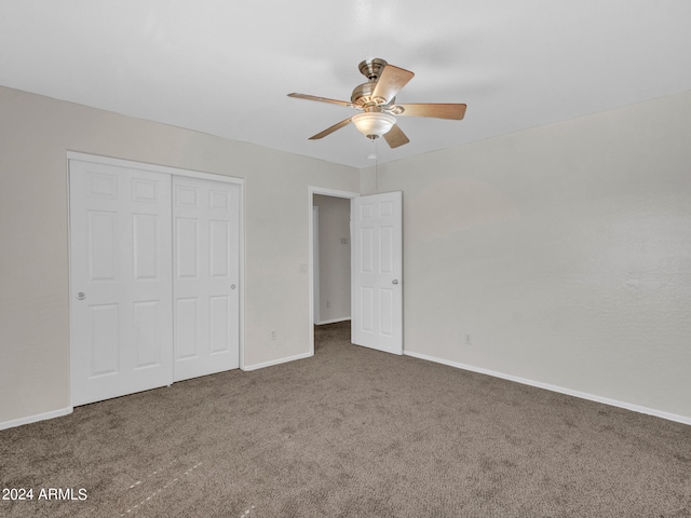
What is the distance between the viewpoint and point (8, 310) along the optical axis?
2721 mm

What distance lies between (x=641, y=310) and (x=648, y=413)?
2.68 ft

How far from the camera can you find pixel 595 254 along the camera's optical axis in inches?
128

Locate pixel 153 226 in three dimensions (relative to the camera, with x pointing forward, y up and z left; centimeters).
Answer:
(349, 31, 178)

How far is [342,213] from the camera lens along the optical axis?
706 cm

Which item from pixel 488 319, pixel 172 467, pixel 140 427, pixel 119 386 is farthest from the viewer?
pixel 488 319

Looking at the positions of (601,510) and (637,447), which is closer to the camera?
(601,510)

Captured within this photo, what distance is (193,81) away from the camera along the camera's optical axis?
2.64 meters

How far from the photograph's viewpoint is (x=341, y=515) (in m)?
1.83

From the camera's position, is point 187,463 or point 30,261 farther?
point 30,261

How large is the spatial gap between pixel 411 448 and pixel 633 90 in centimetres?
303

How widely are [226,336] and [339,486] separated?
2.37 m

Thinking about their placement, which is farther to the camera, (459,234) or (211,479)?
(459,234)

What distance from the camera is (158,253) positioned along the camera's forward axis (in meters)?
3.52

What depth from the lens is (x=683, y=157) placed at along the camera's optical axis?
9.31ft

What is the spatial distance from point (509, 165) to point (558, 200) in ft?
1.98

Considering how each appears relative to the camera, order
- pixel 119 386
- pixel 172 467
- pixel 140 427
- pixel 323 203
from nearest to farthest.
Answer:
pixel 172 467 < pixel 140 427 < pixel 119 386 < pixel 323 203

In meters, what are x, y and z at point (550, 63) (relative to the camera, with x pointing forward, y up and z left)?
(2.39, 1.25, -1.30)

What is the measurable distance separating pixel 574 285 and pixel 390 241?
2.11 meters

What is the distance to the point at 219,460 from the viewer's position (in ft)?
7.60

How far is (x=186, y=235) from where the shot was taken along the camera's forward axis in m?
3.73

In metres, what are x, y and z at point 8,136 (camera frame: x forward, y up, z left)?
(2.73, 0.89, 2.45)

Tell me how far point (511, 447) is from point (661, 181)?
234 cm
